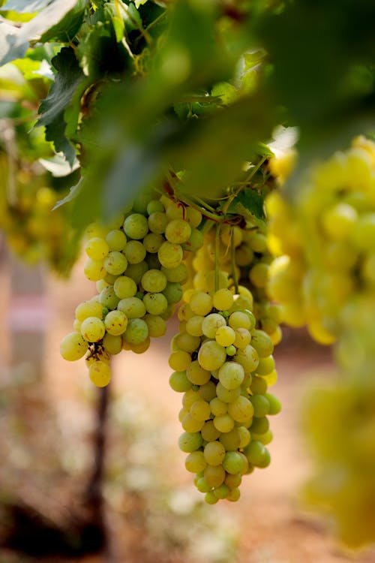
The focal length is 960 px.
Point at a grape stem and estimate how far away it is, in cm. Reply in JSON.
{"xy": [233, 263], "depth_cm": 70.6}
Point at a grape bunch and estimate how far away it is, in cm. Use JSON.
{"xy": [223, 389], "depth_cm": 65.1}
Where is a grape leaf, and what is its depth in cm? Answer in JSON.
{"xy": [61, 101], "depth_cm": 66.8}
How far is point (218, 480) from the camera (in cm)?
65.9
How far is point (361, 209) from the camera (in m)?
0.464
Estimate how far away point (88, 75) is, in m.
0.615
